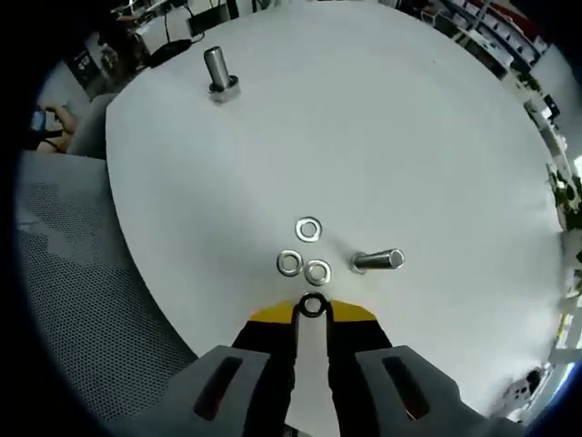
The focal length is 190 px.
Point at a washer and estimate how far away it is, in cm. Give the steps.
Location: (307, 220)
Opposite edges: (296, 229), (321, 229)
Apparent size = 321 - 296 = 25 px
True size ≈ 1.9 cm
Depth = focal length · true size / apparent size = 190 · 1.9 / 25 = 14.4 cm
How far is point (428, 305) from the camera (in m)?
0.129
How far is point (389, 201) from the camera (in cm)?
15.0
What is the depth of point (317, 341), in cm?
12.2
